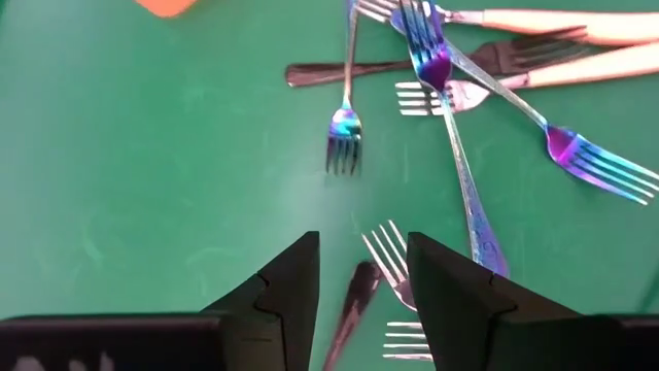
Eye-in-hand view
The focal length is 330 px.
Q1. If a tool sweeps the cream-handled fork located at (628, 62) rightward in the camera image, does the cream-handled fork located at (628, 62) get closer to the blue-teal fork located at (426, 45)?
a: yes b: no
A1. b

Q2. If I drag the cream-handled fork located at (628, 62) straight away from the blue-teal fork located at (426, 45), which way does it move in the image, left or right?
a: right b: left
A2. a

